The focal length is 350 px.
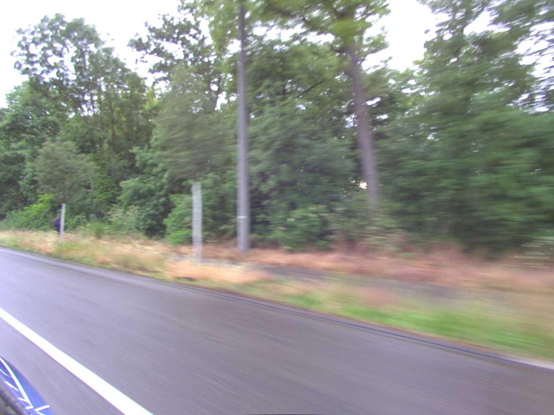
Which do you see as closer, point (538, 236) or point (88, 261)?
point (538, 236)

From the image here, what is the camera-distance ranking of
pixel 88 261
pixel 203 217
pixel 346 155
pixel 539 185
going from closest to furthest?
pixel 539 185, pixel 88 261, pixel 346 155, pixel 203 217

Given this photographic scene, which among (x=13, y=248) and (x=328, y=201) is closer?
(x=328, y=201)

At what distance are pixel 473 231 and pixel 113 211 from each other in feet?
79.1

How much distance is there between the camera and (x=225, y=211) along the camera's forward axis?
59.2ft

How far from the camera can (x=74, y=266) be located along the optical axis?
12381mm

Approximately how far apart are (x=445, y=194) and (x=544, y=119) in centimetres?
385

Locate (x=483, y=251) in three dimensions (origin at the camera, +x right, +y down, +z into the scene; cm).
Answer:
(744, 156, 1224)

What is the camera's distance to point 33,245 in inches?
661

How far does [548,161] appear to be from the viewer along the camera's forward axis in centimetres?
901

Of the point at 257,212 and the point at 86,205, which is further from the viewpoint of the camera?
the point at 86,205

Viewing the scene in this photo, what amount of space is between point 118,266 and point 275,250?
24.7 feet

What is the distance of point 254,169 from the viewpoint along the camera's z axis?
15796 millimetres

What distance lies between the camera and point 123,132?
36265 mm

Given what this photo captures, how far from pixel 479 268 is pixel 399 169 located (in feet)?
19.2

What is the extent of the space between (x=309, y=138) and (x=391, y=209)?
4668 millimetres

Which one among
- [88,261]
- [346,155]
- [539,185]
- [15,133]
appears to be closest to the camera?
[539,185]

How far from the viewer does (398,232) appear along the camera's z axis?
1130 centimetres

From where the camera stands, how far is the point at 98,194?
2930 centimetres

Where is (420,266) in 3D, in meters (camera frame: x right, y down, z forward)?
(4.07, 1.61, 9.66)

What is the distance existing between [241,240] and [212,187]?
3135 millimetres

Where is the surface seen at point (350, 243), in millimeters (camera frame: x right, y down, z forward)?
(2731, 1302, 12708)

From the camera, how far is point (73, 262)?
12.4 meters
